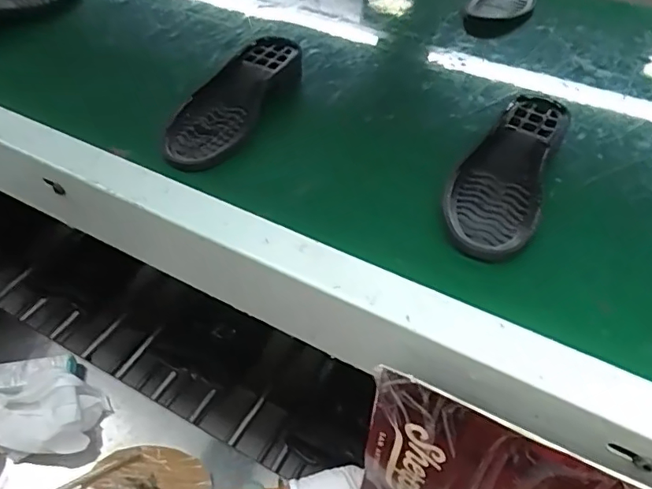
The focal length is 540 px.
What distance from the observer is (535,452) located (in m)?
0.327

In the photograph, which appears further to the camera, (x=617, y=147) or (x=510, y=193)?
(x=617, y=147)

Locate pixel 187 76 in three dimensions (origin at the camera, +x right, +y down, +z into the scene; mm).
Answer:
(-169, -205, 661)

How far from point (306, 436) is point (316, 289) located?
326 millimetres

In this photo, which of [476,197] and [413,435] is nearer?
[413,435]

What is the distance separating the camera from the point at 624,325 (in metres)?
0.381

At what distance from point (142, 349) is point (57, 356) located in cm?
11.1

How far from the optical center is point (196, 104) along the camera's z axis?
555mm

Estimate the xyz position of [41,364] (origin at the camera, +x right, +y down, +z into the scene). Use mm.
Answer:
(-364, 154, 689)

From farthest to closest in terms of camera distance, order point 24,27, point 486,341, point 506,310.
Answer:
point 24,27
point 506,310
point 486,341

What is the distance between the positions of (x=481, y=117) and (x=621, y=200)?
163 mm

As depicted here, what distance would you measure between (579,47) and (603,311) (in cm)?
42.6

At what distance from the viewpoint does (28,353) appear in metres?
0.710

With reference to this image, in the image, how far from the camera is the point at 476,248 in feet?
1.332

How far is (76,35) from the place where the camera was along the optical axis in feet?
2.207

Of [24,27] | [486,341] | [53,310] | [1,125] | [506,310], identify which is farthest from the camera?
[53,310]

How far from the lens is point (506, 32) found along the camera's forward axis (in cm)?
70.8

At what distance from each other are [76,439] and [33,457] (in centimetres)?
5.5

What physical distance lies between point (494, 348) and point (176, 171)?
0.299 meters

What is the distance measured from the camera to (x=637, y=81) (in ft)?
1.971

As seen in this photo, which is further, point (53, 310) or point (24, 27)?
point (53, 310)

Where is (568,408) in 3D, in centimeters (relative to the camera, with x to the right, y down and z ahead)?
(15.0, 10.2, 33.5)

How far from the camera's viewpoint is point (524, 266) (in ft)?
1.365
